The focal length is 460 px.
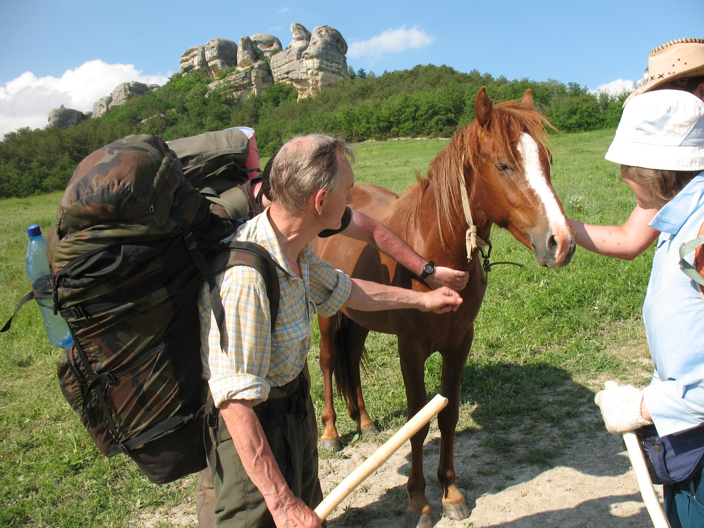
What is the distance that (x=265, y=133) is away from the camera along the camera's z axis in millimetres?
48812

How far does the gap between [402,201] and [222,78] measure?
8516 centimetres

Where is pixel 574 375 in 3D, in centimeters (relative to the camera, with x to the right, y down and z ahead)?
(190, 95, 392)

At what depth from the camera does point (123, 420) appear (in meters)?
1.45

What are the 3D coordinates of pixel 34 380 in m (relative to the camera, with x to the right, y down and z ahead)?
(-3.13, 1.15, 4.54)

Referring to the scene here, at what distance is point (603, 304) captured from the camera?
15.5 ft

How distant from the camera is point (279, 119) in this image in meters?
57.7

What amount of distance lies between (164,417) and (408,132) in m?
37.9

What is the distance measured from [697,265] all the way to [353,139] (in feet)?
137

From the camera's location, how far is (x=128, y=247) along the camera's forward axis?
1.26 metres

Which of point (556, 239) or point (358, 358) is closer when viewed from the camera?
point (556, 239)

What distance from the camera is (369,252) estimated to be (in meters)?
3.07

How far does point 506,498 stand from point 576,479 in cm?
47

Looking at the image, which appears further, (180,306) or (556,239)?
(556,239)

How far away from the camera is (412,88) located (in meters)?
56.6

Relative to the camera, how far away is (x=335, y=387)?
4.32 m

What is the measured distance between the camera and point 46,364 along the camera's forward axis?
488 cm

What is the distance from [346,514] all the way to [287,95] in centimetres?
7441

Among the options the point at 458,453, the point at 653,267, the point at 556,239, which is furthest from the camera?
the point at 458,453

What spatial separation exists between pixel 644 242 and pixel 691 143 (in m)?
1.00

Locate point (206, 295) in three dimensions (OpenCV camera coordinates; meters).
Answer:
(-0.46, 0.10, 1.46)

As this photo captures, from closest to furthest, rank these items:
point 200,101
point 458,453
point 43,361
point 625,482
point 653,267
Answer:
point 653,267, point 625,482, point 458,453, point 43,361, point 200,101
